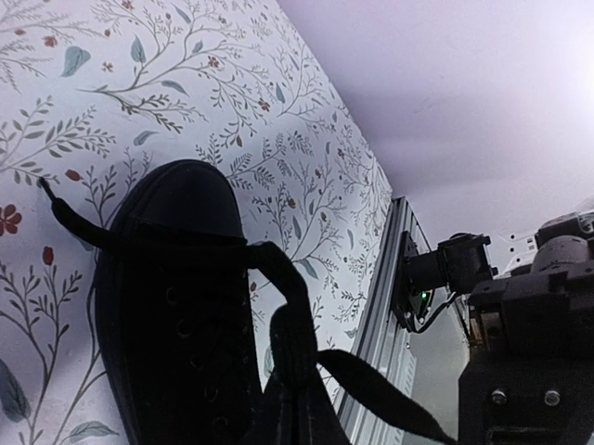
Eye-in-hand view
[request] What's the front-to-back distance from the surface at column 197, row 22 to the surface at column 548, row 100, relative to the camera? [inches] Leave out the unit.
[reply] 6.6
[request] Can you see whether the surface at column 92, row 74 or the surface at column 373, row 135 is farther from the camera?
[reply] surface at column 373, row 135
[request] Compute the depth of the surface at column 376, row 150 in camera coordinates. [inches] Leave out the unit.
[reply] 24.7
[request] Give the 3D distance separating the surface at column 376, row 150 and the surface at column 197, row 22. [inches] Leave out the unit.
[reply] 17.4
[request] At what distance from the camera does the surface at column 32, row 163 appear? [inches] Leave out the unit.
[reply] 5.1
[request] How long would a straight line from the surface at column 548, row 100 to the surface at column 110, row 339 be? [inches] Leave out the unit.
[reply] 28.6
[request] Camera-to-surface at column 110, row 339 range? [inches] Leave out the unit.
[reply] 4.8
